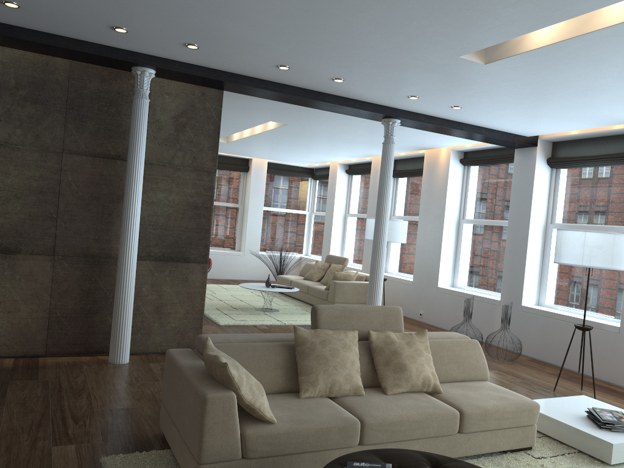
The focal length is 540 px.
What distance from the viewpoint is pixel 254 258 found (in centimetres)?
1341

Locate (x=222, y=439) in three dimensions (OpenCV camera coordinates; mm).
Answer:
(-482, 1100, 2898)

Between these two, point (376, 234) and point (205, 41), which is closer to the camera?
point (205, 41)

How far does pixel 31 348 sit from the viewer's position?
17.1ft

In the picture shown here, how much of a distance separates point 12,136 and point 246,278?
8.63 metres

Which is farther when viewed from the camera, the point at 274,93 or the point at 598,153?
the point at 598,153

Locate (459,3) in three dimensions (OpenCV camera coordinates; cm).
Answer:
(93, -144, 339)

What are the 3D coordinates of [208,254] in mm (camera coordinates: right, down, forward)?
(-1142, 224, 5942)

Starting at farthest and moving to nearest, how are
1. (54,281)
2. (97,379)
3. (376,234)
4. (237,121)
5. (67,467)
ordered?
(237,121)
(376,234)
(54,281)
(97,379)
(67,467)

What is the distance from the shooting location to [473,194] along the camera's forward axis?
9057 mm

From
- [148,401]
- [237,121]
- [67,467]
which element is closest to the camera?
[67,467]

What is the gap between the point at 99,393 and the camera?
4416mm

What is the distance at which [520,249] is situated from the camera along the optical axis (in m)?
7.63

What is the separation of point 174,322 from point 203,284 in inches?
19.7

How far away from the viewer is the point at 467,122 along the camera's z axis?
6.82 metres

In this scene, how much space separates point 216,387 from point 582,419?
304 cm

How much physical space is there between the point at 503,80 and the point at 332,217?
310 inches

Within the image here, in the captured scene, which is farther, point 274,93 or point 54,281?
point 274,93

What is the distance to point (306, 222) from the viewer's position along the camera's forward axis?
14355 millimetres

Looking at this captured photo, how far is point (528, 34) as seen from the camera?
13.6 feet

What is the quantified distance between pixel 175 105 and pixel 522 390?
4713 mm

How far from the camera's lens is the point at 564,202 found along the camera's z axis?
24.5 ft

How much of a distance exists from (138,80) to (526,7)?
11.7ft
